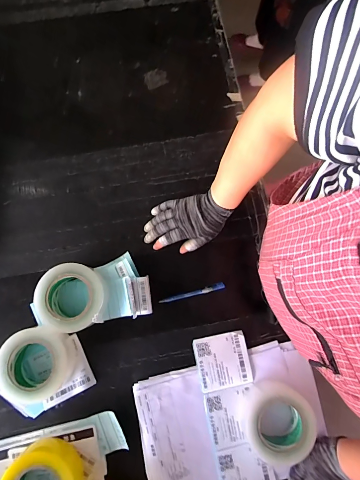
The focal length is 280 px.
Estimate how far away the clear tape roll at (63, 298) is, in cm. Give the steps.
Edges: (32, 298), (104, 297)
Real size across the view ~ 13.5 cm
Size in the image = sqrt((104 - 32)**2 + (298 - 297)**2) = 72 px
Depth = focal length * real size / size in the image = 280 * 13.5 / 72 = 52.5 cm
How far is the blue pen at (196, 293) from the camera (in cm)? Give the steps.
Edges: (158, 302), (224, 285)
Real size across the view ~ 13.8 cm
Size in the image = sqrt((224 - 158)**2 + (302 - 285)**2) = 68 px
Depth = focal length * real size / size in the image = 280 * 13.8 / 68 = 56.8 cm
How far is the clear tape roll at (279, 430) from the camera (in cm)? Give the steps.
Edges: (278, 381), (278, 469)
Real size across the view ~ 16.1 cm
Size in the image = 469 - 381 = 88 px
Depth = focal length * real size / size in the image = 280 * 16.1 / 88 = 51.2 cm
